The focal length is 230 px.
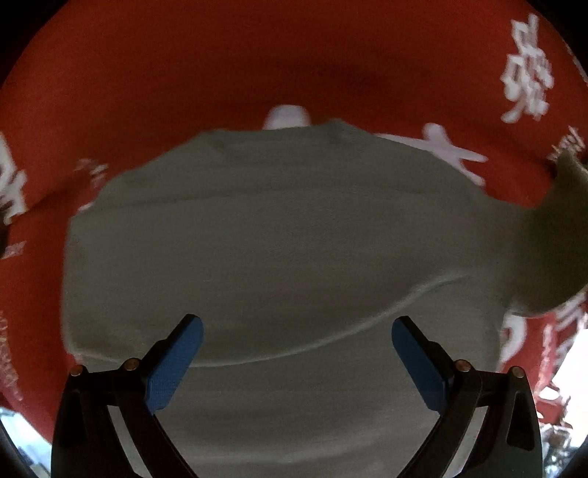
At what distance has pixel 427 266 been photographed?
28.0 cm

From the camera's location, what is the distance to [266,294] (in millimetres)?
247

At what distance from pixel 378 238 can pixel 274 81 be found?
0.897 ft

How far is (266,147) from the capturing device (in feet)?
1.025

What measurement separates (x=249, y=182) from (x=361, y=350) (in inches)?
9.94

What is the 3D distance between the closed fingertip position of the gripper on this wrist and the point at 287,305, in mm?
117

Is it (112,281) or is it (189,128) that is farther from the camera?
(189,128)

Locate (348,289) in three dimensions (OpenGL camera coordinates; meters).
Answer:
(0.063, -0.048, -0.257)

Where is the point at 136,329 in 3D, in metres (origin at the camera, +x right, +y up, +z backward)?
(-0.192, -0.099, -0.215)

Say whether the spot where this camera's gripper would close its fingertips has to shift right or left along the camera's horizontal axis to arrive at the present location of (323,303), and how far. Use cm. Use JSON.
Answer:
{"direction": "right", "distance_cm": 3.3}

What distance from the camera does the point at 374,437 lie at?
188 millimetres

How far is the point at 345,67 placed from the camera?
0.261 meters

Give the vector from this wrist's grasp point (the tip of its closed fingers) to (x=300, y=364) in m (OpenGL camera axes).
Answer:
(0.006, -0.089, -0.090)

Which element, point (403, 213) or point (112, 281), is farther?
point (403, 213)

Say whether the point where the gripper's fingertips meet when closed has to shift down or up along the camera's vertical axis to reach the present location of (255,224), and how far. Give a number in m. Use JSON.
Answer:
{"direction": "up", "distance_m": 0.064}

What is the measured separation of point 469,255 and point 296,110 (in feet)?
1.203

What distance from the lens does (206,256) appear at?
0.844 feet

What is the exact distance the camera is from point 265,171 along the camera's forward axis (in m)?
0.301

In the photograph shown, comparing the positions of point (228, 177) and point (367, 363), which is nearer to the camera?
point (367, 363)

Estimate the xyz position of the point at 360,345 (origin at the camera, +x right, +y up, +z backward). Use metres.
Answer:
(0.074, -0.109, -0.234)

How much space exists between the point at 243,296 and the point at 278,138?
0.234m

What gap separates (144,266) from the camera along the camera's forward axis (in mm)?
247

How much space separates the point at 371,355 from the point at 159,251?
0.286 m

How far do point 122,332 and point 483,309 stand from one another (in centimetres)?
52.5

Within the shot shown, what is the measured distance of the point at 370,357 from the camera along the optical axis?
0.753ft
